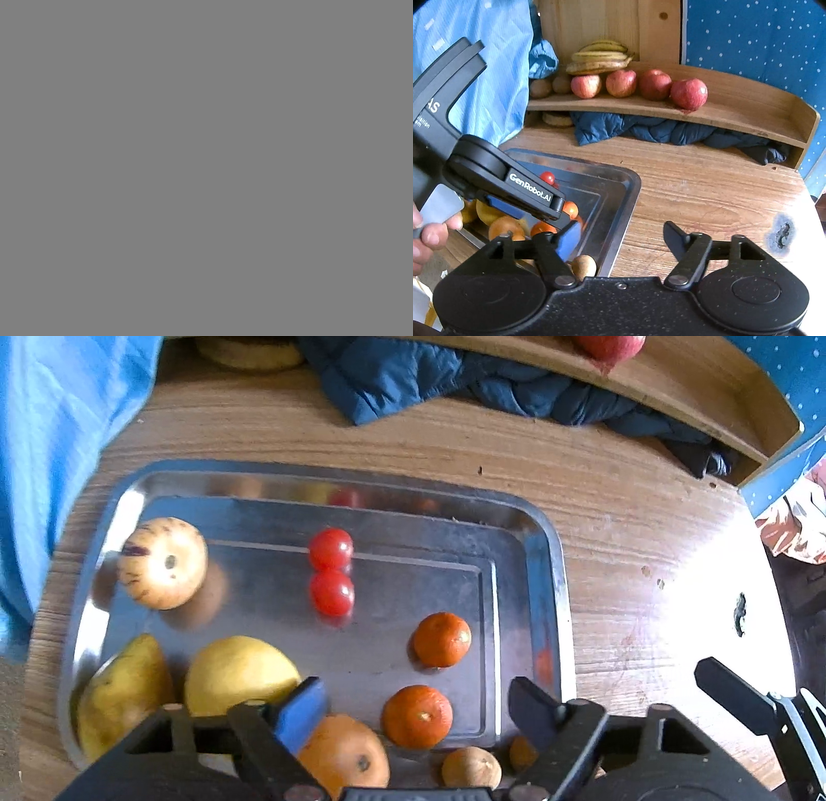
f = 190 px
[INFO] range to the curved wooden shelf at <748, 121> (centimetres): 30
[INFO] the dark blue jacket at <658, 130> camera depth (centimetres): 36
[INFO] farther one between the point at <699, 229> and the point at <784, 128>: point at <784, 128>
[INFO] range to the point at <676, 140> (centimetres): 35
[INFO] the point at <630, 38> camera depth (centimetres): 35
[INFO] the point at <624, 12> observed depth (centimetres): 30
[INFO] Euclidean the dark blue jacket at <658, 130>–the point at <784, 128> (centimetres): 28
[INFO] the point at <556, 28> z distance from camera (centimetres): 36
